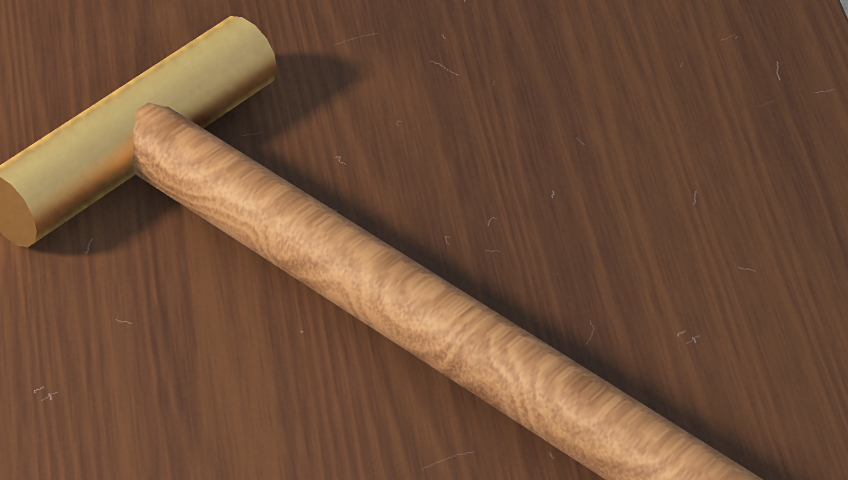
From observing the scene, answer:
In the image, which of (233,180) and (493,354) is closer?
(493,354)

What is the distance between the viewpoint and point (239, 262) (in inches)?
32.29

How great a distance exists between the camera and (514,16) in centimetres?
91.7

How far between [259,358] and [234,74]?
0.374 ft

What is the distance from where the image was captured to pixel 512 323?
0.772 meters

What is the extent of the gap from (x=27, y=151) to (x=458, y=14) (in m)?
0.178

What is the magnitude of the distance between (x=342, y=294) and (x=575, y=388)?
0.084 metres

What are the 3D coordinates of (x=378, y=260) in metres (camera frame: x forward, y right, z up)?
(0.786, -0.014, -0.006)

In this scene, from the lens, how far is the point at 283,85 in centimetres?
88.5

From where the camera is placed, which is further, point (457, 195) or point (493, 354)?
point (457, 195)

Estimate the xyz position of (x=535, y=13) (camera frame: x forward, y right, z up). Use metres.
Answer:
(0.919, 0.040, 0.081)

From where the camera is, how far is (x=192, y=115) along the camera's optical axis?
846 millimetres

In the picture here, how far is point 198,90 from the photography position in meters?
0.847

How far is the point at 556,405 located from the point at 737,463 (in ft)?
0.182

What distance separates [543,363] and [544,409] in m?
0.014

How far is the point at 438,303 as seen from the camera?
0.774m

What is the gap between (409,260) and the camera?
789 mm

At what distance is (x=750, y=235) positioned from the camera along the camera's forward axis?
838mm

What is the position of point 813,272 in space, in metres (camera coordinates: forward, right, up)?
(0.826, 0.125, -0.010)
